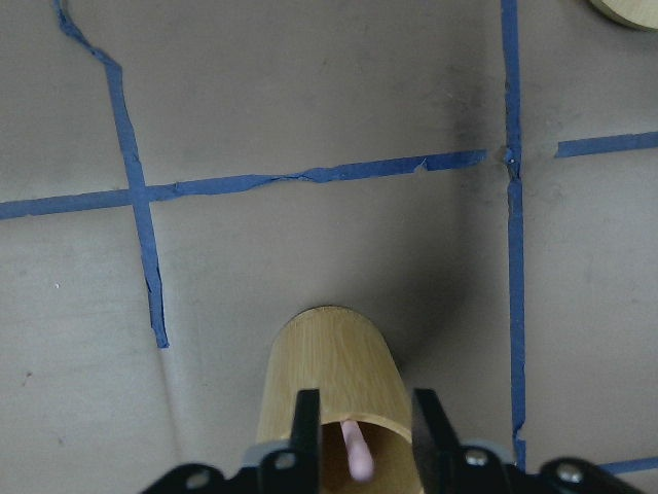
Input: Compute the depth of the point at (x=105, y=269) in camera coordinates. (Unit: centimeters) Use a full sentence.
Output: From the lens, the point at (x=105, y=269) is about 30.2cm away.
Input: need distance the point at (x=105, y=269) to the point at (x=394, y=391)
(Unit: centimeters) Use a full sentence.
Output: The point at (x=105, y=269) and the point at (x=394, y=391) are 19.8cm apart.
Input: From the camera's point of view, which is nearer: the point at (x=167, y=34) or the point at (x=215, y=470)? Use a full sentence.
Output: For the point at (x=167, y=34) versus the point at (x=215, y=470), closer to the camera is the point at (x=215, y=470).
